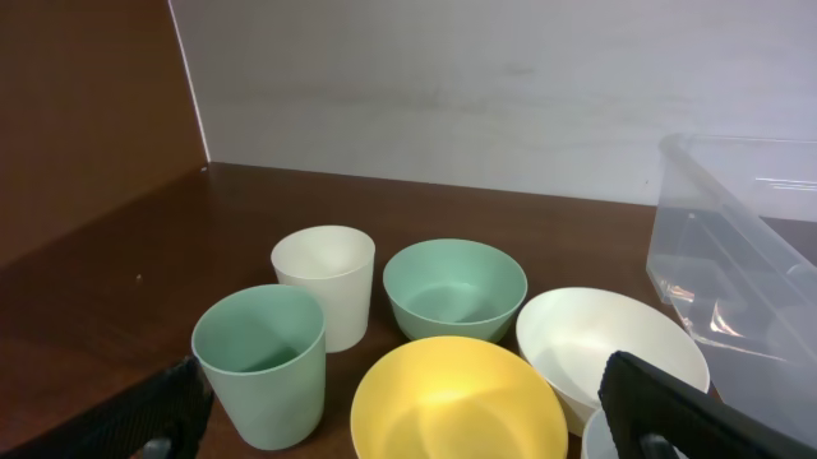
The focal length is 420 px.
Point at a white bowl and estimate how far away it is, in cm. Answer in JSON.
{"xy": [580, 324], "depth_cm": 34.1}
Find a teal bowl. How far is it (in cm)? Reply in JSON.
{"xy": [455, 281], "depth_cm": 40.9}
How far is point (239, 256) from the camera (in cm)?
46.5
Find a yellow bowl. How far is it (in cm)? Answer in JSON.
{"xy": [452, 402], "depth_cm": 28.7}
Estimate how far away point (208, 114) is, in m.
0.695
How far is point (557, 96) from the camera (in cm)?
54.4
